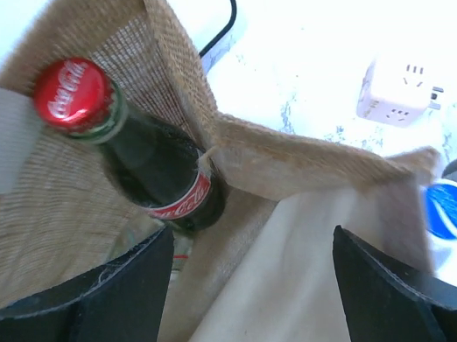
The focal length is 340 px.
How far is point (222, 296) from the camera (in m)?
0.313
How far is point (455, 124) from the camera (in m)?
0.370
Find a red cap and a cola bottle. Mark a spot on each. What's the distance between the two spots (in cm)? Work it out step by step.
Red cap: pixel (74, 89), depth: about 11.5 cm
Cola bottle: pixel (150, 157), depth: about 17.1 cm
Offset in the image plane: about 2.0 cm
Depth offset = 17.1 - 11.5 = 5.6 cm
Distance = sqrt(offset in the image plane^2 + depth offset^2) = sqrt(2.0^2 + 5.6^2) = 5.9 cm
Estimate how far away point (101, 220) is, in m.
0.274
